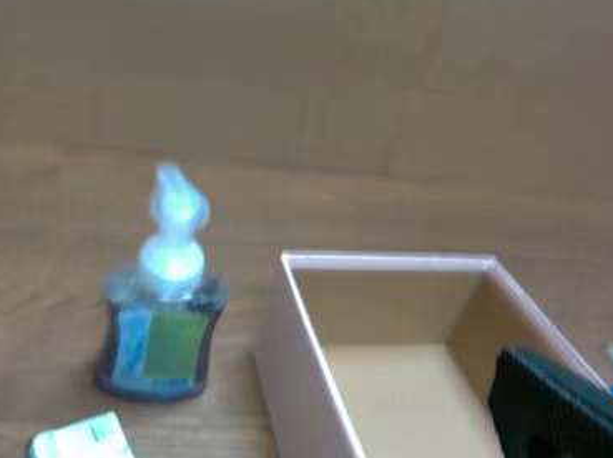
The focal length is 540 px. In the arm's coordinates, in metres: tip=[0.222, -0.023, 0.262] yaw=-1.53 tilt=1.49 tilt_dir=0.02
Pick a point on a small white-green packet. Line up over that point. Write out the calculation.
Small white-green packet: at (83, 447)
Going straight down, the gripper lands: below the picture
Error right in the picture ≈ -0.038 m
Error up in the picture ≈ 0.128 m
Picture right, in the arm's axes = (cos(yaw), sin(yaw)) = (cos(-1.53), sin(-1.53)) = (0.041, -0.999)
Picture up, in the arm's axes = (-sin(yaw), cos(yaw)) = (0.999, 0.041)
Move = error right × picture right + error up × picture up = -0.038 × (0.041, -0.999) + 0.128 × (0.999, 0.041) = (0.126, 0.043) m
New position = tip + move = (0.222, -0.023) + (0.126, 0.043) = (0.348, 0.020) m
Length of the move = √(0.126² + 0.043²) = 0.133 m
Lined up already (within 0.02 m)? 0.133 ≥ 0.02, so no
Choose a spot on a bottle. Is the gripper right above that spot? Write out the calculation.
Bottle: at (165, 294)
Going straight down, the gripper lands: below the picture
Error right in the picture ≈ -0.007 m
Error up in the picture ≈ 0.182 m
Picture right, in the arm's axes = (cos(yaw), sin(yaw)) = (cos(-1.53), sin(-1.53)) = (0.041, -0.999)
Picture up, in the arm's axes = (-sin(yaw), cos(yaw)) = (0.999, 0.041)
Move = error right × picture right + error up × picture up = -0.007 × (0.041, -0.999) + 0.182 × (0.999, 0.041) = (0.182, 0.014) m
New position = tip + move = (0.222, -0.023) + (0.182, 0.014) = (0.404, -0.009) m
Length of the move = √(0.182² + 0.014²) = 0.183 m
Lined up (within 0.02 m)? 0.183 ≥ 0.02, so no
